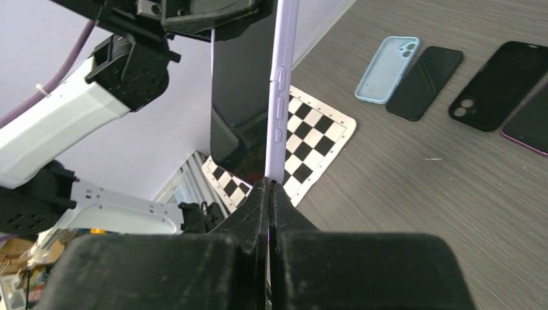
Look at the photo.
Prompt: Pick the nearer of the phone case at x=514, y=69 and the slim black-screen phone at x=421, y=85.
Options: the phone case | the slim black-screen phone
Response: the phone case

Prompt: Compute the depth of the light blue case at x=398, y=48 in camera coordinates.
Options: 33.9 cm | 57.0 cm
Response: 57.0 cm

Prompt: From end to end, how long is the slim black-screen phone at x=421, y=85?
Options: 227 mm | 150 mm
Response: 150 mm

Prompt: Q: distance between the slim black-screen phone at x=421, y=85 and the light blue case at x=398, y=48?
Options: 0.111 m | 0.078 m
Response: 0.111 m

